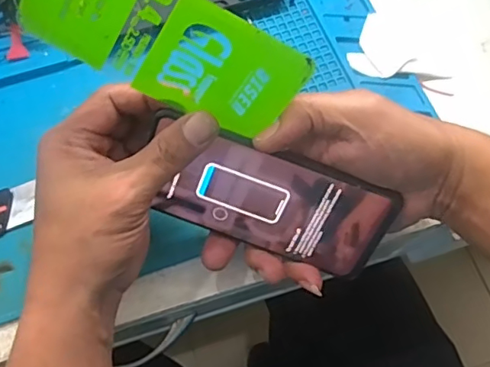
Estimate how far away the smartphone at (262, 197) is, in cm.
32.6
